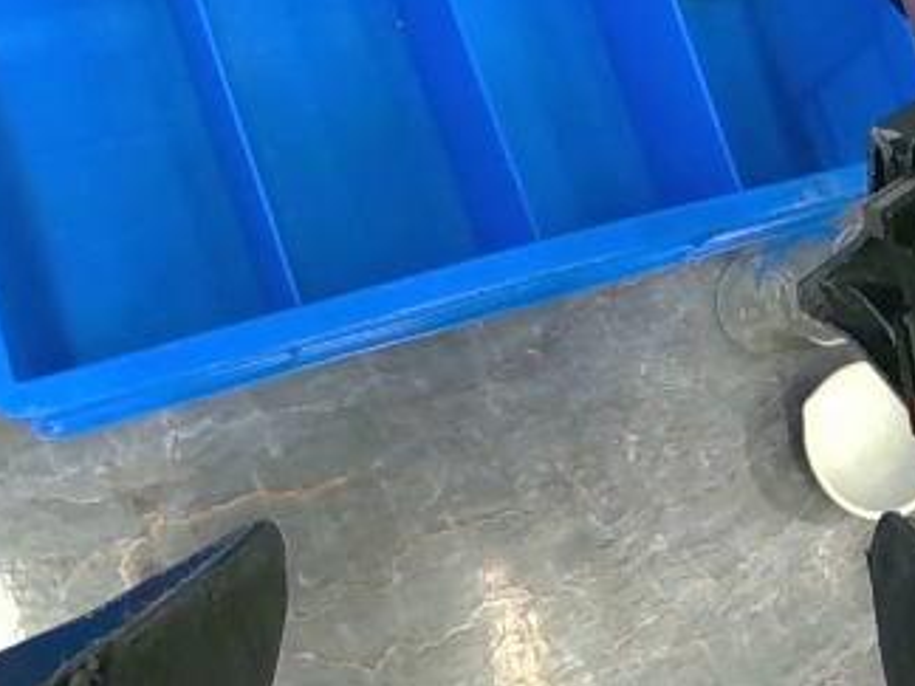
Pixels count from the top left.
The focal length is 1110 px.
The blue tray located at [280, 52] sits 320 mm from the gripper's fingertips.
